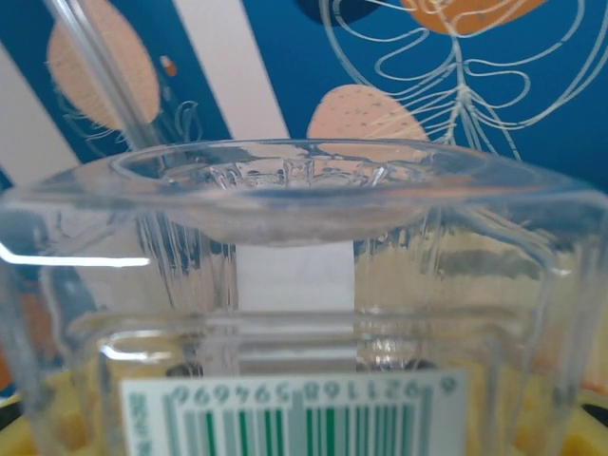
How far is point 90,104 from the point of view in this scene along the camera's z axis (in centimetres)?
68.2

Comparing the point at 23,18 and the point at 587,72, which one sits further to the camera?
the point at 23,18

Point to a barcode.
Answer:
[294,423]

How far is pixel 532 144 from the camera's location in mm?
320

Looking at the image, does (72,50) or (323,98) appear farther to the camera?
(72,50)

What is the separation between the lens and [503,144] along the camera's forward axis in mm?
335

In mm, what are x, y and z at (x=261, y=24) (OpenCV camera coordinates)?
(-47, -236, 430)

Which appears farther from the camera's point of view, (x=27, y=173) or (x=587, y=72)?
(x=27, y=173)

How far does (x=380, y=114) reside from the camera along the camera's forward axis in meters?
0.398

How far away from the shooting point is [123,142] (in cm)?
72.7

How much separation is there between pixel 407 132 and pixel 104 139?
1.912 feet

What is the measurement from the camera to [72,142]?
2.205ft

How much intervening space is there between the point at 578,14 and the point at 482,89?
0.257 ft

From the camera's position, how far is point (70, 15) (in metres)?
0.632

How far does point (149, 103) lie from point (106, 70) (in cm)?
9.4

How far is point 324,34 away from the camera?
387mm

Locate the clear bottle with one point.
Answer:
[304,199]

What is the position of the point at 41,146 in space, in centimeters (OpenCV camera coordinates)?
(-45.3, -14.1, 64.2)

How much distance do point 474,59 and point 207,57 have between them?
361 mm
